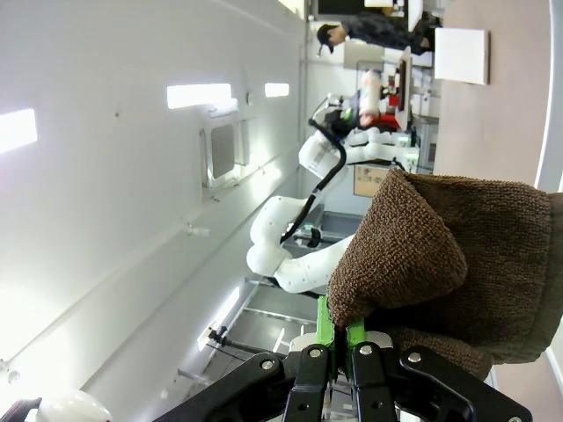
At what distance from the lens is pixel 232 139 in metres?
3.43

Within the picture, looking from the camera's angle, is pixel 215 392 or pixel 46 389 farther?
pixel 46 389

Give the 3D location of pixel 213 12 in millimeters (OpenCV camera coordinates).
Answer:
(-627, -2063, 2681)

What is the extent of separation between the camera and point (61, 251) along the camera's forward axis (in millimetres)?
1550

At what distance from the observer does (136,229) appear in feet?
7.18

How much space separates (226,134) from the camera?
3312 mm

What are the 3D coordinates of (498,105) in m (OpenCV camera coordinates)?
(0.362, -0.188, 0.413)

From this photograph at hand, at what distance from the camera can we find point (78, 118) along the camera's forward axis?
1.56 metres

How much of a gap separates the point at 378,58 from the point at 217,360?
554.4cm

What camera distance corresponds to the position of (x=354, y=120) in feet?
2.69

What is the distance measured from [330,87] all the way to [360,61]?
0.78 meters

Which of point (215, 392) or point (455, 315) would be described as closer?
point (215, 392)

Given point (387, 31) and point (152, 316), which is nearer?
point (387, 31)

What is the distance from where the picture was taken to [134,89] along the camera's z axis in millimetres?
1954

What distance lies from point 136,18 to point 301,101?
410.2cm

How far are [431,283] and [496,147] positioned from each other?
0.47 metres

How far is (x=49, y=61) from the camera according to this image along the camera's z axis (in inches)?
49.57

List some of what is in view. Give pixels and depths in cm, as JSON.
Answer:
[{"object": "cloth", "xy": [457, 264], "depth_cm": 9.9}]
